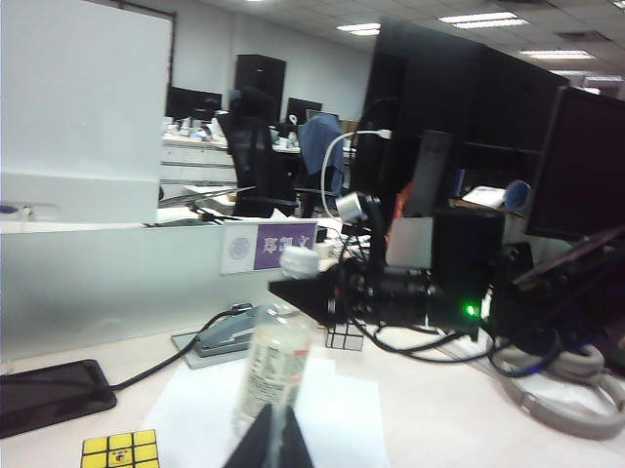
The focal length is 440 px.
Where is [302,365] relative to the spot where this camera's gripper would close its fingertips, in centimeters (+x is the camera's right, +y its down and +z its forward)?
(-0.8, 8.1, 31.0)

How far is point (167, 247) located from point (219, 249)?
0.079m

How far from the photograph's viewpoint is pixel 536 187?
1.115 meters

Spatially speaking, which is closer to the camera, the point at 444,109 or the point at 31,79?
the point at 31,79

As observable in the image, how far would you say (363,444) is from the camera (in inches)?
19.34

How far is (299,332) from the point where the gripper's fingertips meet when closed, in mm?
311

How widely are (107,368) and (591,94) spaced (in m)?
1.176

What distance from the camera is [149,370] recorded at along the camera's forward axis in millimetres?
564

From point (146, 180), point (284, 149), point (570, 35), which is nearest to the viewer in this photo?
point (146, 180)

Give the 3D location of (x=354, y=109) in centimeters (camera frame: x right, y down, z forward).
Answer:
(49.0, -185.9, 655.6)

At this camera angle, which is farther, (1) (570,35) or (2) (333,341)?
(1) (570,35)

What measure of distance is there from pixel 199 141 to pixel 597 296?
4117 millimetres

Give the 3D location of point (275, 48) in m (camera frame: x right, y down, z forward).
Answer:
(-0.617, -2.568, 6.097)

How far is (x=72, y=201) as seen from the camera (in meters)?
0.669

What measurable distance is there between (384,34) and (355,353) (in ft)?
2.377

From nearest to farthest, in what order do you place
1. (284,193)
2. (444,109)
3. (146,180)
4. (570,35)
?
(146,180) < (444,109) < (284,193) < (570,35)

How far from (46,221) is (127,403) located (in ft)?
1.050

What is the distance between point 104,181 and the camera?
0.683 m

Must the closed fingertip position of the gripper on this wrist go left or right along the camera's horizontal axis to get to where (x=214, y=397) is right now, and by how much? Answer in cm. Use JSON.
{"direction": "left", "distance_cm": 11.9}

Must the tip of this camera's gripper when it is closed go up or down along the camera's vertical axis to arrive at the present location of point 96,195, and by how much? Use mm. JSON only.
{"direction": "up", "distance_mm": 99}

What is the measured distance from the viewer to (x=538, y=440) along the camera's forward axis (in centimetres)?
54.0

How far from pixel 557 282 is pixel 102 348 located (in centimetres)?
55.9

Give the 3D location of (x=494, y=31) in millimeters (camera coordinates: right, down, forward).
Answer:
(2236, -2625, 5736)

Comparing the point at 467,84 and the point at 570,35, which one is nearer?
the point at 467,84

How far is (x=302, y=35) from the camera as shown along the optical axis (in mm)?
6125

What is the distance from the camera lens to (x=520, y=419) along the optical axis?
1.887 ft

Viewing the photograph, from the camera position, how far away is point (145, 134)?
0.698m
